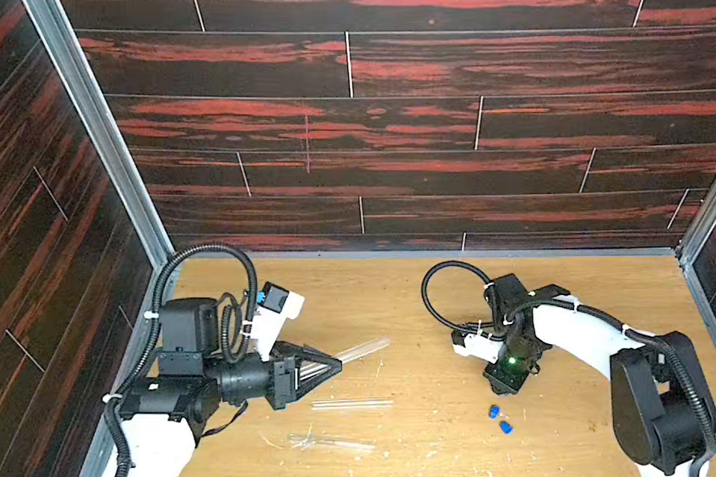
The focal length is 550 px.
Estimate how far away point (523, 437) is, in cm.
94.5
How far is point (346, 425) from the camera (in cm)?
96.2
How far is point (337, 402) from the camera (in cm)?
98.4
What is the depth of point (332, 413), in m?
0.982
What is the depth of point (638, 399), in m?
0.572
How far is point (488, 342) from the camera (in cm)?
92.9
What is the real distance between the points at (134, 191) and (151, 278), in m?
0.225
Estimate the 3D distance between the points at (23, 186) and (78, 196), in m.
0.143
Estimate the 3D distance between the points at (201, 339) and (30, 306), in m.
0.394
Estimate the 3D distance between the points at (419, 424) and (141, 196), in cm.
71.9
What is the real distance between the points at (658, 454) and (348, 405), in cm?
54.7
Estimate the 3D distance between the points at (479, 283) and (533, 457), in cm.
31.2
